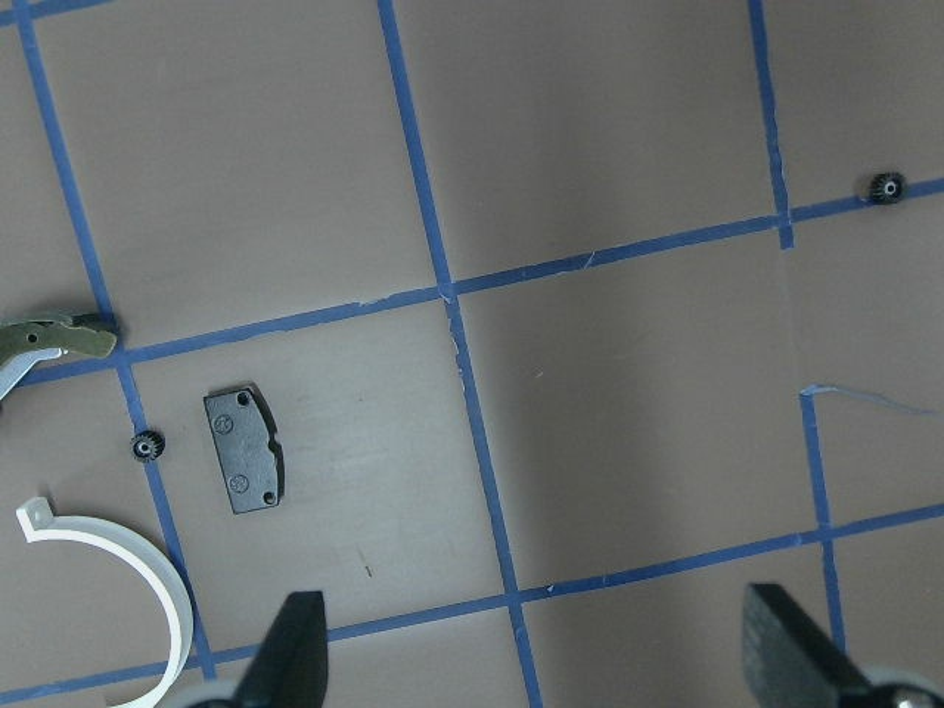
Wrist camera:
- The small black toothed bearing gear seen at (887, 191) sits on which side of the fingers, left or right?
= right
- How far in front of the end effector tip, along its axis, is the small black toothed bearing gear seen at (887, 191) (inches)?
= 13.0
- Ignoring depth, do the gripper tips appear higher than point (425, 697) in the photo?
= yes
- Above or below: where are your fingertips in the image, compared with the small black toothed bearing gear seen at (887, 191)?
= below
